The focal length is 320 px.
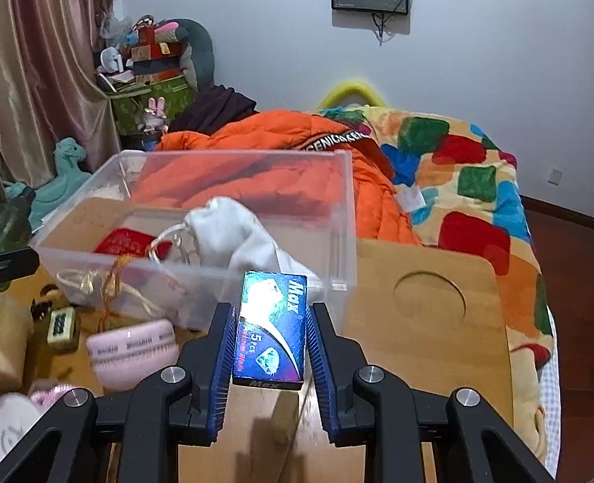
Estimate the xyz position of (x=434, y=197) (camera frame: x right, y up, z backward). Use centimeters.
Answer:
(31.1, 9.6, -67.3)

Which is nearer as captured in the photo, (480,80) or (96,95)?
(480,80)

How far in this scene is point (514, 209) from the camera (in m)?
0.587

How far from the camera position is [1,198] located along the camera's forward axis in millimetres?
1124

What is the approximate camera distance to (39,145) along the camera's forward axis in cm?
137.5

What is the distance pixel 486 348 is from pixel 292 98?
180.4 centimetres

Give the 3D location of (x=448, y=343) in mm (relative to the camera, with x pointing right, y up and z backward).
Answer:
(122, -81, -228)

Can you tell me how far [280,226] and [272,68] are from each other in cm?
167.8

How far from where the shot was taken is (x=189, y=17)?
1.578m

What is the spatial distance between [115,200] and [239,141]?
19.3cm

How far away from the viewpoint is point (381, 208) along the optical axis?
0.434m

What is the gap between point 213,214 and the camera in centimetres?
22.2

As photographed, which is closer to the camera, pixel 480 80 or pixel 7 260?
pixel 7 260

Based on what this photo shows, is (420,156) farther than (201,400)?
Yes

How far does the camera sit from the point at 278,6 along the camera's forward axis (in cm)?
144.3

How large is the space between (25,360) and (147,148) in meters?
1.080

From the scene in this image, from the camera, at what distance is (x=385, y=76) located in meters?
1.533

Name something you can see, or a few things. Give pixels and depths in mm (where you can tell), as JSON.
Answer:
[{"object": "pink round case", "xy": [133, 347], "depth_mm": 160}, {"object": "bottle", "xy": [2, 227], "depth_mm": 150}, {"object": "clear box", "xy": [341, 222]}, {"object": "white drawstring pouch", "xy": [232, 232], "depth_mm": 205}, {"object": "white disc", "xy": [8, 431]}, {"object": "table", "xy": [430, 358], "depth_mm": 219}]
